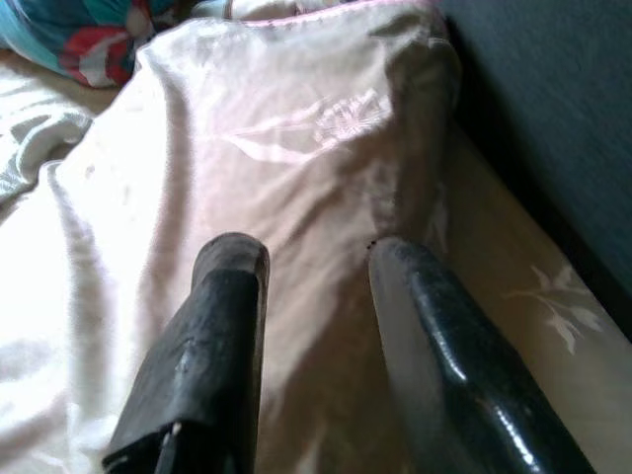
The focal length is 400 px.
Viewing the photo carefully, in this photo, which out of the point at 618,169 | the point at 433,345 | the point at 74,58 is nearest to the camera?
the point at 433,345

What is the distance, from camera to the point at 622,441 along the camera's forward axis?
0.251 metres

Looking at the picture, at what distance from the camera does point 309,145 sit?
0.270 metres

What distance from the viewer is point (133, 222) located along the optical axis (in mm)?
277

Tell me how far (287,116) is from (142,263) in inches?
5.82

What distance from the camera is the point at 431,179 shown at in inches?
11.52

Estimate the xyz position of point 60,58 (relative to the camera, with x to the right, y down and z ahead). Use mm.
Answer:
(-364, -250, 561)

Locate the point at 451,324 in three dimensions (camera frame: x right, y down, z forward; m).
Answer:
(0.021, 0.014, 0.062)

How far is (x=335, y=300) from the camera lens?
8.17 inches

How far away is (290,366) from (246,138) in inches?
7.08

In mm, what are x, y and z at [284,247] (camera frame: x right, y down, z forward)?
(-18, 8, 228)

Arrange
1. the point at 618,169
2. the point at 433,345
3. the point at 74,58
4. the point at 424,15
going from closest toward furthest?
the point at 433,345 < the point at 618,169 < the point at 424,15 < the point at 74,58

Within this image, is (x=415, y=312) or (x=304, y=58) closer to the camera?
(x=415, y=312)

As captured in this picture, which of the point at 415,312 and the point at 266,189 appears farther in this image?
the point at 266,189

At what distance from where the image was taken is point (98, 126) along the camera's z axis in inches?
14.97

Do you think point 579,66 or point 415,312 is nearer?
point 415,312

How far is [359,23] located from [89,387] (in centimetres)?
33.3

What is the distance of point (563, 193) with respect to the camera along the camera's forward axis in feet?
1.018

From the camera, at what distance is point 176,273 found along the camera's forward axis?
23.9 cm

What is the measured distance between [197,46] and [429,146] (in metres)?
0.265

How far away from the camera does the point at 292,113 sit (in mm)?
299

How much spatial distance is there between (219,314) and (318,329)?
0.463 ft

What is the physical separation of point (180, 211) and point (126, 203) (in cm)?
5.4
